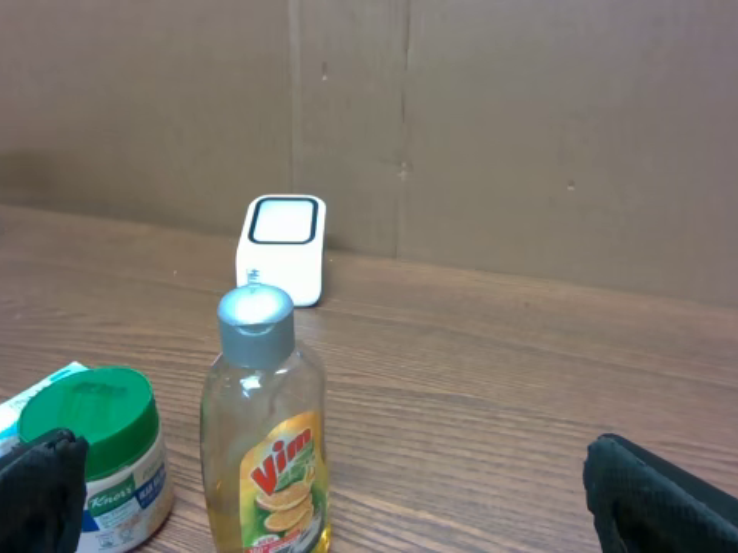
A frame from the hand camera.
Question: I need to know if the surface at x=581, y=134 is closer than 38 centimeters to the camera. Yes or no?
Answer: no

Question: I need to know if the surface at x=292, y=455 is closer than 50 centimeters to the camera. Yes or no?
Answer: yes

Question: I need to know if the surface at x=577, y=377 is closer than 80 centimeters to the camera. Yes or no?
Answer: yes

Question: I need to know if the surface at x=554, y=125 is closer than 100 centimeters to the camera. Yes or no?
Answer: yes

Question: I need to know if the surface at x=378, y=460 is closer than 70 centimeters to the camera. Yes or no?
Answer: yes

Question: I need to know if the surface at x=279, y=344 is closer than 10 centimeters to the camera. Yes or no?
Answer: no

